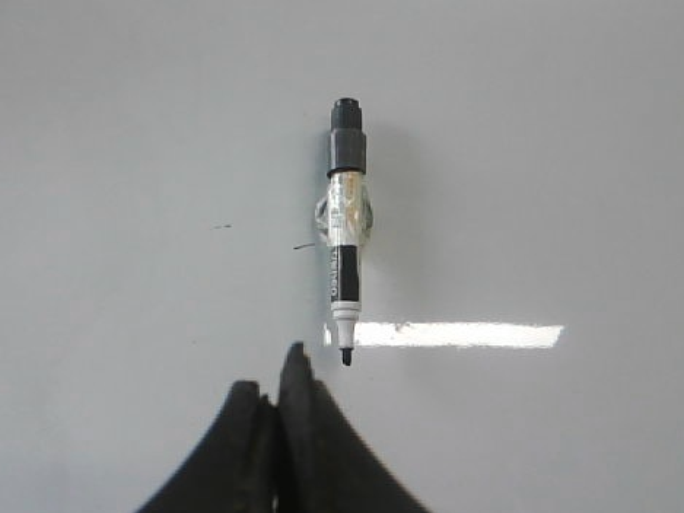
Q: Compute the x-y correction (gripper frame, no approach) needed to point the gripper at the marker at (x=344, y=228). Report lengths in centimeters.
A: 3.5 to the right, 3.1 down
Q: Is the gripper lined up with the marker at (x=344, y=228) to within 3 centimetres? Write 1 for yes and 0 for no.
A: 0
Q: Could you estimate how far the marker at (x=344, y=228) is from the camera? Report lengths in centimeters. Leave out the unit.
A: 34.9
